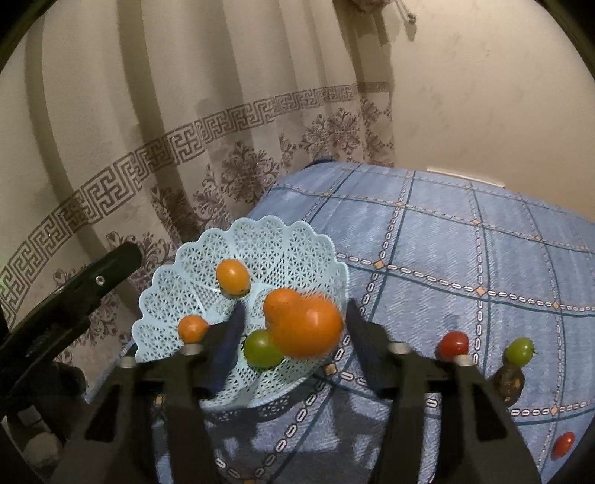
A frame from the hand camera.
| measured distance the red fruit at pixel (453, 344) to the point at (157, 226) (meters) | 0.346 |
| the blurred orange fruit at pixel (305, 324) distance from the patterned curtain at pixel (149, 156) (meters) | 0.337 |
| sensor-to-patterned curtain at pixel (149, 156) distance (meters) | 0.285 |
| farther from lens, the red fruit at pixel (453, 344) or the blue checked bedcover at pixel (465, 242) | blue checked bedcover |
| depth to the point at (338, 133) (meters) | 0.614 |
